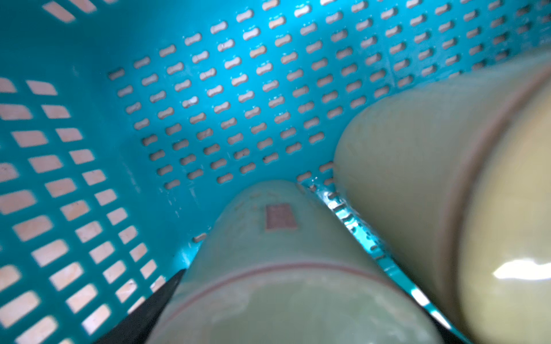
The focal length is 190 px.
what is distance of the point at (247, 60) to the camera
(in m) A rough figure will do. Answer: 0.12 meters
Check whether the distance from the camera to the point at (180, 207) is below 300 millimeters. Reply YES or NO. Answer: YES
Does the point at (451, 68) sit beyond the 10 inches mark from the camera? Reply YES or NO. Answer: NO
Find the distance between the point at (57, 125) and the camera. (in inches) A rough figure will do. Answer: 4 inches
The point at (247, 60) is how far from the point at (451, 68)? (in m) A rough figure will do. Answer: 0.13 meters
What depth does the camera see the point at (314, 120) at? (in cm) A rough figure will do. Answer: 12 centimeters
